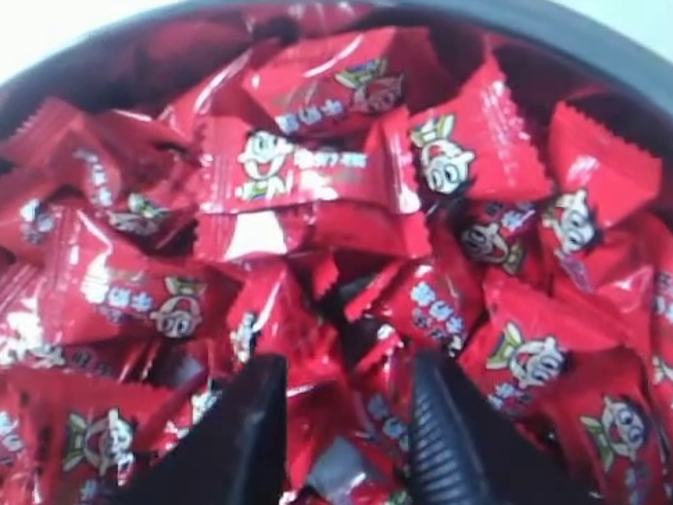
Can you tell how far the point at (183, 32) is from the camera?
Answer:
13.6 cm
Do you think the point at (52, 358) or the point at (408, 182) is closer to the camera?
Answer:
The point at (408, 182)
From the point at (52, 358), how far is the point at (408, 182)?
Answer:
8.9 cm
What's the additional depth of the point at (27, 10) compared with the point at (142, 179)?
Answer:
3.0 cm
